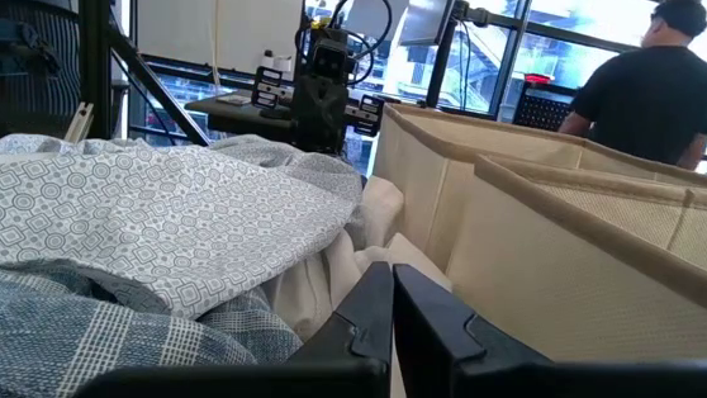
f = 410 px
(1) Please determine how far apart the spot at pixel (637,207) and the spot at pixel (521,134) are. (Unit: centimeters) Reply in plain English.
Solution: Taking depth into account, the spot at pixel (637,207) and the spot at pixel (521,134) are 31.9 cm apart.
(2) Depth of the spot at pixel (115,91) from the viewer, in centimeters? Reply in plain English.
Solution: Measured from the camera, the spot at pixel (115,91) is 74.4 cm away.
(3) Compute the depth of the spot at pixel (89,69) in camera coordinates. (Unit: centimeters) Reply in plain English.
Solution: Measured from the camera, the spot at pixel (89,69) is 68.7 cm away.
